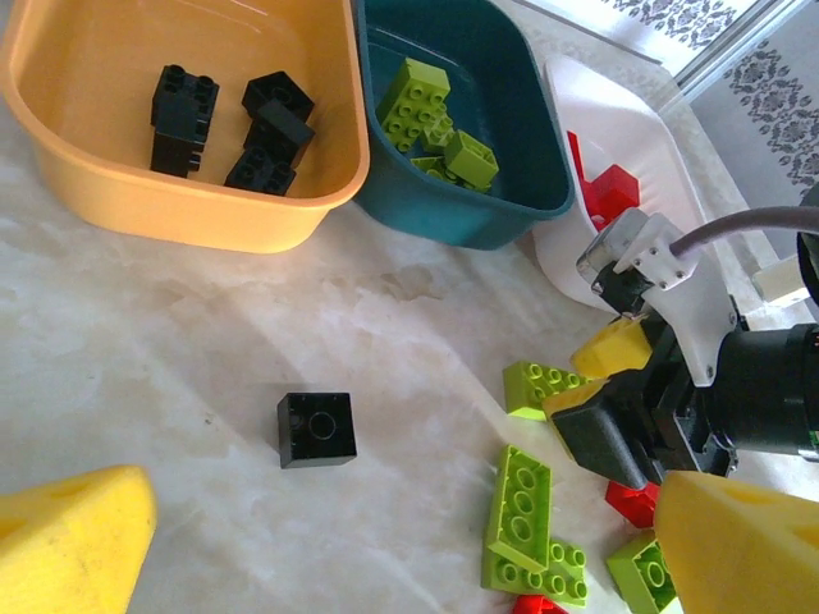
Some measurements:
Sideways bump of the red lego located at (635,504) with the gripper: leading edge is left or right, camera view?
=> right
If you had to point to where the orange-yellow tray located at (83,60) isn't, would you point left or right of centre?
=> right
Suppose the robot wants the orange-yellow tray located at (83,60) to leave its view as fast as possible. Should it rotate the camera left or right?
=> right
